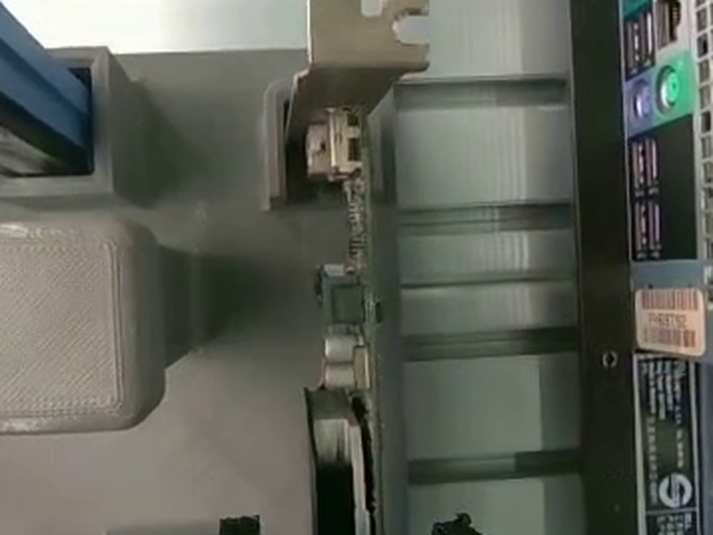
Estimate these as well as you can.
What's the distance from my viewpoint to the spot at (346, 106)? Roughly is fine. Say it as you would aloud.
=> One hundred sixty-one millimetres
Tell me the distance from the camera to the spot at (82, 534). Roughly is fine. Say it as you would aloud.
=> Two hundred thirty-six millimetres
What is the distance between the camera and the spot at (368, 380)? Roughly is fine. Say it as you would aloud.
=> One hundred sixty-seven millimetres
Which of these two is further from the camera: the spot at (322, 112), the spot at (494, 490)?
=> The spot at (494, 490)
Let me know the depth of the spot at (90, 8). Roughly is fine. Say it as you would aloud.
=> Two hundred forty-five millimetres
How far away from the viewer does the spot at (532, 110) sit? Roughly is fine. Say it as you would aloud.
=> Two hundred fifty-five millimetres
